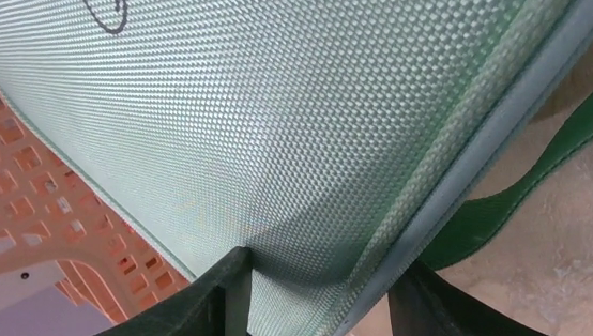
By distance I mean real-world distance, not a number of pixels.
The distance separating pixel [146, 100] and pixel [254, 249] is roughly 54 mm.
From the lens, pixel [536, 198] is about 170 mm away.
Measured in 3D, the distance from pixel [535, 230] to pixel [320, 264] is 104 mm.
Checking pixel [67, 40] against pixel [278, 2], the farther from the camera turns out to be pixel [67, 40].
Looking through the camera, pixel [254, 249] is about 142 mm away.
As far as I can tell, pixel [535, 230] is 178 mm from the camera.
